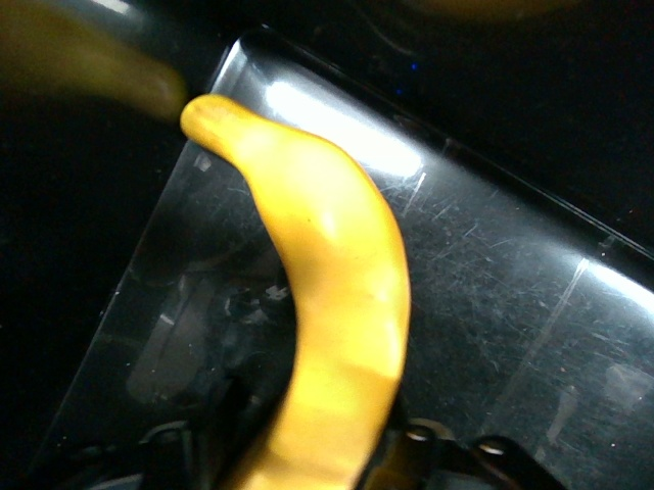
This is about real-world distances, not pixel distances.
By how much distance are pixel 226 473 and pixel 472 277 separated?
0.371 feet

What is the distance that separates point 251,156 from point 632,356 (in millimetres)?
167

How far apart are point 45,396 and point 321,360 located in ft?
0.362

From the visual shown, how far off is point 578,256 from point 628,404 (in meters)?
0.068

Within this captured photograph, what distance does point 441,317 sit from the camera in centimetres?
15.7

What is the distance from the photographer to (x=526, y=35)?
7.2 centimetres

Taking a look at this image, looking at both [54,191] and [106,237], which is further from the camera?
[106,237]

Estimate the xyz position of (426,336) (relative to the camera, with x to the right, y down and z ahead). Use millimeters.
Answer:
(39, 35, 158)

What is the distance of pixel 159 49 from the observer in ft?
0.346

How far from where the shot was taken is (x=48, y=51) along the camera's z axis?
75mm

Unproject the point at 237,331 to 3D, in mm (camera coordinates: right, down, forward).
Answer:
(-37, 33, 158)

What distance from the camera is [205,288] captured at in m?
0.155

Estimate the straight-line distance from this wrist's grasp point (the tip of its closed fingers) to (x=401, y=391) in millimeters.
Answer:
40

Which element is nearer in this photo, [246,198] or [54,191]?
[54,191]

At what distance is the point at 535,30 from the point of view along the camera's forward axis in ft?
0.230

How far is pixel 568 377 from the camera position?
16.1cm

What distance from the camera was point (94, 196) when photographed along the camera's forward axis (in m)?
0.112

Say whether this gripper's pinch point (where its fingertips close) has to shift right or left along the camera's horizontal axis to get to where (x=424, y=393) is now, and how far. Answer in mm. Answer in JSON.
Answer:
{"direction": "right", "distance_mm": 49}

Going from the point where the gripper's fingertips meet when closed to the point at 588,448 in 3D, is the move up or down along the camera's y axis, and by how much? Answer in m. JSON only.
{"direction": "down", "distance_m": 0.022}

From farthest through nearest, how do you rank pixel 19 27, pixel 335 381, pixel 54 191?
pixel 335 381
pixel 54 191
pixel 19 27

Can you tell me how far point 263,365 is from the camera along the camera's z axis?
0.160 metres

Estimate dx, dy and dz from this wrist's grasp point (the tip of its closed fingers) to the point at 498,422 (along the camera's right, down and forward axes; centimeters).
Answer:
(8.1, 1.0, 0.0)

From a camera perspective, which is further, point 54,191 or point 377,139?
point 377,139

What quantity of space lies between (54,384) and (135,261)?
0.178 feet

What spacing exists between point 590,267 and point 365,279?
0.326ft

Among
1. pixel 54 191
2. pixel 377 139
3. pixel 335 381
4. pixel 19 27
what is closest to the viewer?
pixel 19 27

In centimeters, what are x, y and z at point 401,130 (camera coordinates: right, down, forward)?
(2.6, -4.4, 14.5)
